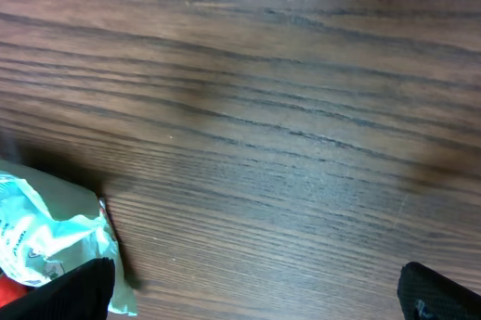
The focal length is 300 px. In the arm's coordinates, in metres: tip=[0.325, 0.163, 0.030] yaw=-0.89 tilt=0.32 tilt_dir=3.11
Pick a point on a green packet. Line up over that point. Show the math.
Green packet: pixel (34, 219)
Where the gripper would land: (275, 197)
Error right in the picture: about -0.091 m
Error up in the picture: about -0.004 m
Picture right, in the arm's axes = (cos(yaw), sin(yaw)) = (cos(-0.89), sin(-0.89)) = (0.629, -0.777)
Picture up, in the arm's axes = (-sin(yaw), cos(yaw)) = (0.777, 0.629)
Move = error right * picture right + error up * picture up = -0.091 * (0.629, -0.777) + (-0.004) * (0.777, 0.629) = (-0.060, 0.068) m
Target = tip + move = (0.325, 0.163) + (-0.060, 0.068) = (0.265, 0.231) m
Length of the move = sqrt((-0.060)^2 + 0.068^2) = 0.091 m
Lined up to begin with (within 0.02 m)? 0.091 >= 0.02, so no
